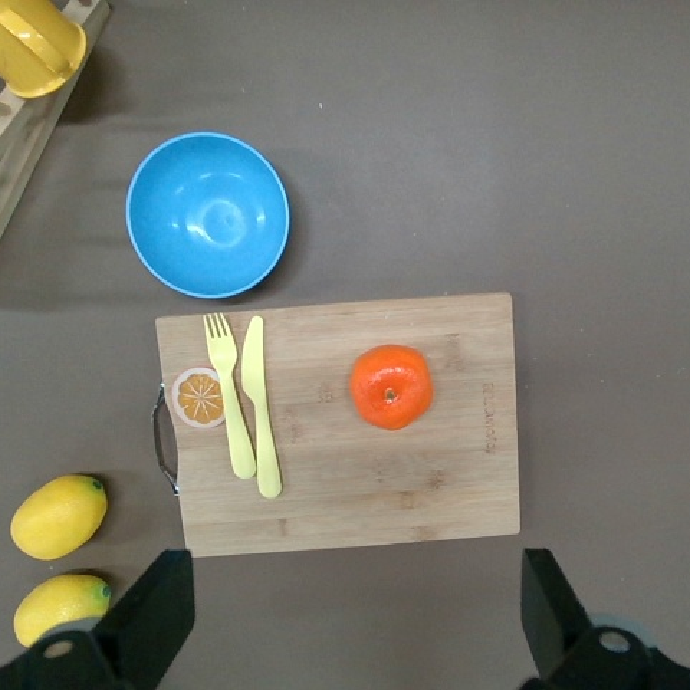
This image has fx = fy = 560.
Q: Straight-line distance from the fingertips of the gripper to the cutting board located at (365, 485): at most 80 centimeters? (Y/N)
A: Y
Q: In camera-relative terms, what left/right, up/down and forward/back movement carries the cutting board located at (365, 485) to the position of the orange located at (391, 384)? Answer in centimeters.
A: 2.5 centimeters to the right, 10.2 centimeters up, 7.1 centimeters back
